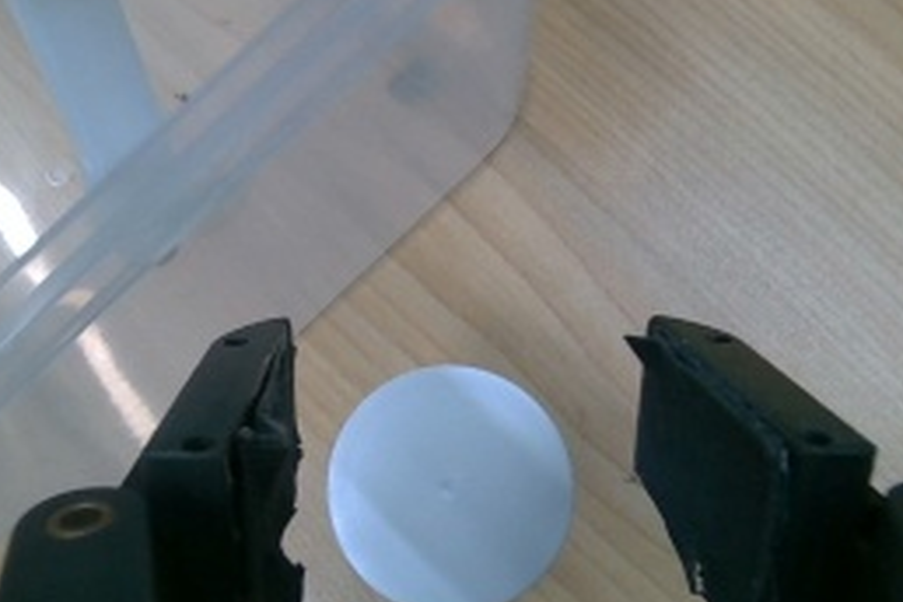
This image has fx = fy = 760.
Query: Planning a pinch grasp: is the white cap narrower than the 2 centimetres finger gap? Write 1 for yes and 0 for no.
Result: 0
